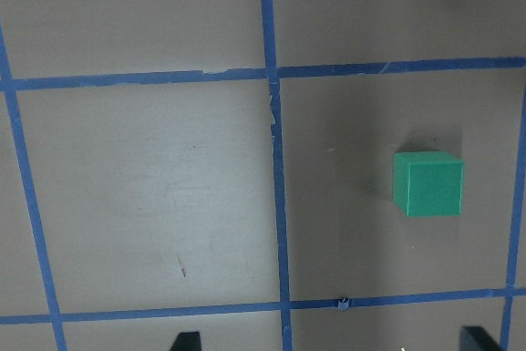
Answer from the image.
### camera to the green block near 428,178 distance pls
Roughly 37.5 cm.

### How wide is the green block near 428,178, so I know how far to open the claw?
Roughly 6.3 cm.

